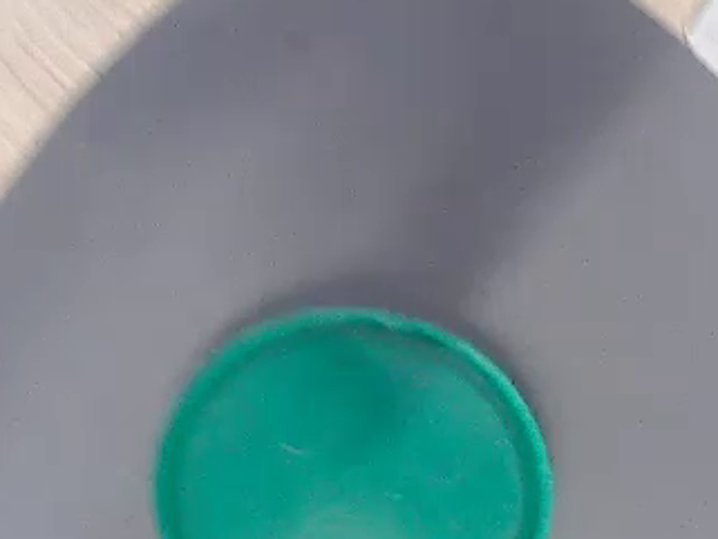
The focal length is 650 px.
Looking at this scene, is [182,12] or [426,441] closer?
[426,441]

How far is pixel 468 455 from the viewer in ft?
0.426

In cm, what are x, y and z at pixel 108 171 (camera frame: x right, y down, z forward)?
(-6.3, -2.6, 14.7)

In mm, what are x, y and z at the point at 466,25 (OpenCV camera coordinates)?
(27, -63, 149)

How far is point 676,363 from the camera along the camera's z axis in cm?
13.4

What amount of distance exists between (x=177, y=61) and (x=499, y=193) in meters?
0.088

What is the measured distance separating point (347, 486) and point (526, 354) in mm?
48

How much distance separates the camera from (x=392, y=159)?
0.144 metres

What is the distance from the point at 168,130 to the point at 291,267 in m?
0.048

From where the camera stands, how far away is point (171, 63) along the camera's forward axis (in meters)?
0.151

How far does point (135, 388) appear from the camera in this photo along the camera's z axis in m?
0.138

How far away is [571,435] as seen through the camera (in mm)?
133

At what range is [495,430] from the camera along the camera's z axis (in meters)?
0.130

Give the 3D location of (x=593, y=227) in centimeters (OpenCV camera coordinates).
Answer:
(5.5, -1.0, 14.0)

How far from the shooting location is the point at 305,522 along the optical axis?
0.424 feet

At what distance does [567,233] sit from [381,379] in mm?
54

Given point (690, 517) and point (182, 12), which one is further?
point (182, 12)

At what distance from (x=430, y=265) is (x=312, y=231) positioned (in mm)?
27

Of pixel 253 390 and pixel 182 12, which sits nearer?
pixel 253 390

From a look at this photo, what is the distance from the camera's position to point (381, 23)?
15.0 centimetres

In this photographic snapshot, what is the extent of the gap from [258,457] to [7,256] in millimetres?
88
